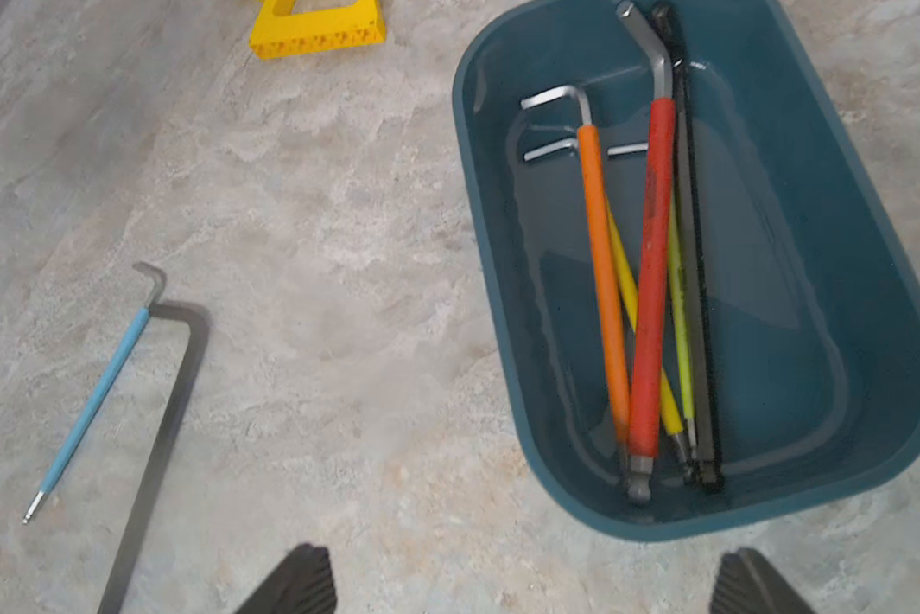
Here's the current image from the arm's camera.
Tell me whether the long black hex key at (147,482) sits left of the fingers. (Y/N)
Y.
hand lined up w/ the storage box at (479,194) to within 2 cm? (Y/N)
N.
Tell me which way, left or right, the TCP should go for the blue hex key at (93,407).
My answer: left.
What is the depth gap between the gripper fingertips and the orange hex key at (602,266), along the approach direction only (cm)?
20.4 cm from the fingertips.
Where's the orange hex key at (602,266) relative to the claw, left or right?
Right, judging by the image.
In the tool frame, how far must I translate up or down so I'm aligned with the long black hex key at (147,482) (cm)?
It's 17.7 cm down.
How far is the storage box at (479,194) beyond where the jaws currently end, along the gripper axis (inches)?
Around 7.6 in forward.
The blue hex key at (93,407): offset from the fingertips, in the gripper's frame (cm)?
It's 26.6 cm left, 16.0 cm down and 20.9 cm forward.
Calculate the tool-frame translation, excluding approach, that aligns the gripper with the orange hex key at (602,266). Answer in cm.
Go 3.8 cm right and 6.4 cm down.
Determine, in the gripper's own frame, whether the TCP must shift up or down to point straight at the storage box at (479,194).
In the gripper frame, the vertical direction toward the storage box at (479,194) is down.
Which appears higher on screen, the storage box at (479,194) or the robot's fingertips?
In the camera image, the storage box at (479,194) appears higher than the robot's fingertips.
